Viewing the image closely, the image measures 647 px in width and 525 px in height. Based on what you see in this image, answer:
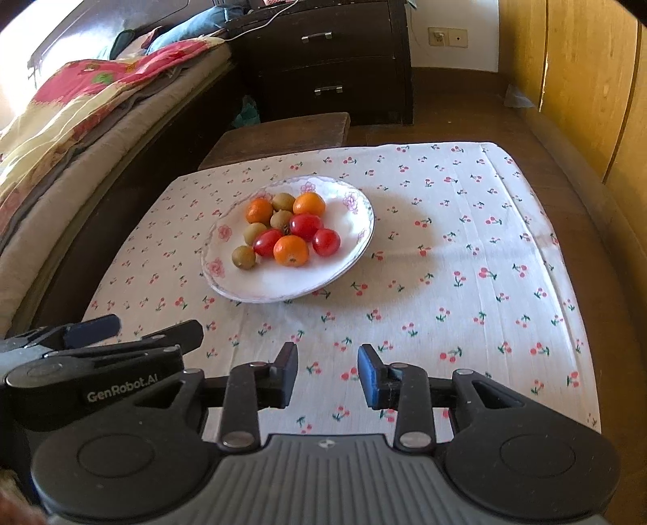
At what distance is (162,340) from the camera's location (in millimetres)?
135

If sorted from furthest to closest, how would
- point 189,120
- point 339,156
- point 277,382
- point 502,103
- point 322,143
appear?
point 502,103, point 189,120, point 322,143, point 339,156, point 277,382

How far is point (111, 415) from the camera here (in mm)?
54

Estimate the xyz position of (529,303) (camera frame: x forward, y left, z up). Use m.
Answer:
(0.228, -0.183, -0.021)

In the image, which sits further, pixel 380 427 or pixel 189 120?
pixel 189 120

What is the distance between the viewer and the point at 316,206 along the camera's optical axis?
32.0 cm

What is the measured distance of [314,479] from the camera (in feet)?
0.15

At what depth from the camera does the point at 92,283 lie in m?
0.36

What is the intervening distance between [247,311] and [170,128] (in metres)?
0.52

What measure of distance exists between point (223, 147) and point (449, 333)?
1.751ft

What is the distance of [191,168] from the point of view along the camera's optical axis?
0.63 metres

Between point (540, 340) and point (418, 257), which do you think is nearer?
point (540, 340)

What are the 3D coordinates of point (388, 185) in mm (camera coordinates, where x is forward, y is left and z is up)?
(366, -78, 121)

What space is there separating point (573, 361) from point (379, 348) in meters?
0.17

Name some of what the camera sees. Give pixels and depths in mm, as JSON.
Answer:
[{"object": "tablecloth", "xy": [485, 262], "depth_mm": 265}, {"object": "white flowered plate", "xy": [347, 267], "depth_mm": 251}]

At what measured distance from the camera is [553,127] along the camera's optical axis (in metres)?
0.66

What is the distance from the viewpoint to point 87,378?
0.09m

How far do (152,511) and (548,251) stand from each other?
34.4 centimetres
